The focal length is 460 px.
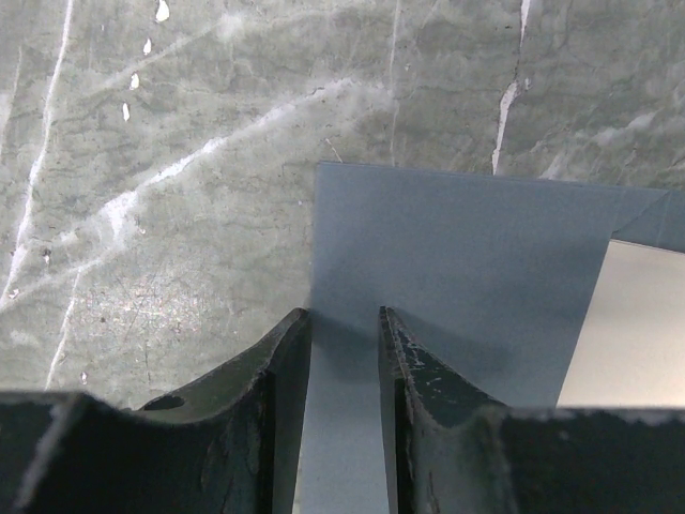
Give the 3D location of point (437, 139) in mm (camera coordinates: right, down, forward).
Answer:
(28, -35, 136)

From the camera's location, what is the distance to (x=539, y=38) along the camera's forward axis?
0.127m

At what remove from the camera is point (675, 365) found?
15.1 centimetres

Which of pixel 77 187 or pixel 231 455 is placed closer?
pixel 231 455

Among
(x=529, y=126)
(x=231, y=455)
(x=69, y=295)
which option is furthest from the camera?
(x=69, y=295)

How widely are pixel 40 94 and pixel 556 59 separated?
14.9 cm

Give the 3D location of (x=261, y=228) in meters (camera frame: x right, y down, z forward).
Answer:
(-0.025, -0.009, 0.145)

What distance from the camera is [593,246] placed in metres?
0.143

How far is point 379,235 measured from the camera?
14.5 centimetres

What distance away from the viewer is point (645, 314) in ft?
0.484

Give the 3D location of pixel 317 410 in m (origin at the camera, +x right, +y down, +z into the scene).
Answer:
(-0.009, 0.055, 0.164)

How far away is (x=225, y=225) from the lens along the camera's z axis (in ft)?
0.478

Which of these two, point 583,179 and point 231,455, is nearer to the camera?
point 231,455

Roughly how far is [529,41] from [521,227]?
5.4 centimetres

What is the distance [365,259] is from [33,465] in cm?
11.9

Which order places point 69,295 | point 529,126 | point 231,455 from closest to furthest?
1. point 231,455
2. point 529,126
3. point 69,295

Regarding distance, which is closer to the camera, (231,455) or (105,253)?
(231,455)

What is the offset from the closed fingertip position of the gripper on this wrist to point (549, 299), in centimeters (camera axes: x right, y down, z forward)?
(6.8, -0.4, 0.0)

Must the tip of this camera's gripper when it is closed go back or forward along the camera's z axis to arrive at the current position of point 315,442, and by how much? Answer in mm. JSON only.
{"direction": "forward", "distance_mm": 19}

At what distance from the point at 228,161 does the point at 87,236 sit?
52mm

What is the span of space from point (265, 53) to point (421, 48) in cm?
4.4

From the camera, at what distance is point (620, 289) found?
14.7 cm

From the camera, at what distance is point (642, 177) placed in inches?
5.36

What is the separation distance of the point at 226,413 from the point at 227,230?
3.44 inches

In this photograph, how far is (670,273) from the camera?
143mm

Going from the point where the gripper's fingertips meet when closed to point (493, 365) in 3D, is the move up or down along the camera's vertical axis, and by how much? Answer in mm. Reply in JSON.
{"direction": "down", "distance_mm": 20}

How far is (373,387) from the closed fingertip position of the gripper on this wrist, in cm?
3.2
